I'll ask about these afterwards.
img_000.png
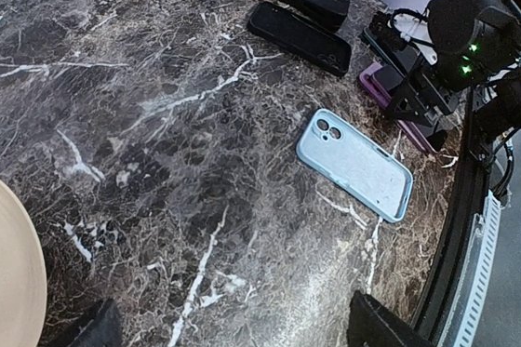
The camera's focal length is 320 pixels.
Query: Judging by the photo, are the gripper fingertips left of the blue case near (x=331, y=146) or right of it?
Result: left
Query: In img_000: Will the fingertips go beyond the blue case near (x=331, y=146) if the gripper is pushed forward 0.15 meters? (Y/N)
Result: N
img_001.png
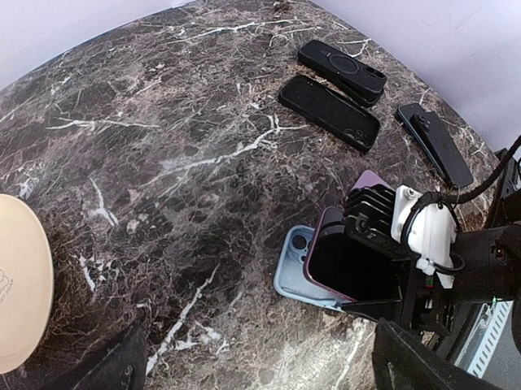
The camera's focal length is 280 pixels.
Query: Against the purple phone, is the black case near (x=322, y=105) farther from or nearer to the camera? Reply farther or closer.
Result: farther
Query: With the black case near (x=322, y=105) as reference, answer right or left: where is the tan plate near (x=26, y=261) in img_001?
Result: left
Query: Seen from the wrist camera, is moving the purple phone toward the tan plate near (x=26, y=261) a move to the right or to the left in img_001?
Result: left
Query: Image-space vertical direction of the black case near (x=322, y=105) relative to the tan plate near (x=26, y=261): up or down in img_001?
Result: up
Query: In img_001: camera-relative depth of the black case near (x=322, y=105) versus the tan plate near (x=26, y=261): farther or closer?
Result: farther
